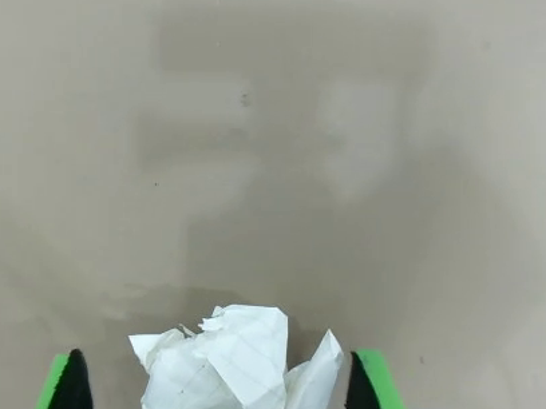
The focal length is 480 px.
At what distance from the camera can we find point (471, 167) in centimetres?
14.0

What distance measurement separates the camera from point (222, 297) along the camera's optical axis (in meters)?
0.150

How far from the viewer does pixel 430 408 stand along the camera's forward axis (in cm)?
15.8

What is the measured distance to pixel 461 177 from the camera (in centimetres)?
14.1

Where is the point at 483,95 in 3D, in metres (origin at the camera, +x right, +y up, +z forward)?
(0.064, 0.033, 0.135)

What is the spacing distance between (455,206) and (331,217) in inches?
1.54

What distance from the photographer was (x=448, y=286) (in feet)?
0.487

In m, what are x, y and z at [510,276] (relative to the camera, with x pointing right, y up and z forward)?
(0.079, -0.023, 0.147)

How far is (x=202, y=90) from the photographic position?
13.6 cm

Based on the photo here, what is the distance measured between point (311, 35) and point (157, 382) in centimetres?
10.8

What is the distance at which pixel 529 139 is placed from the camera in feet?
0.453

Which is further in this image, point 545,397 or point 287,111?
point 545,397

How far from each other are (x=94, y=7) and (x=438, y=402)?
0.571 ft

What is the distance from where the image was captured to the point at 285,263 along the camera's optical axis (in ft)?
0.483

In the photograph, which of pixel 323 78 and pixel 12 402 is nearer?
pixel 323 78

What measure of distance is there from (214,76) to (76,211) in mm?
60

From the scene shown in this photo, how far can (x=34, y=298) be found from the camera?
151 millimetres

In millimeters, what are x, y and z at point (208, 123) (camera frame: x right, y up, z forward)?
(-18, 23, 138)

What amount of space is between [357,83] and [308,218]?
4.2cm
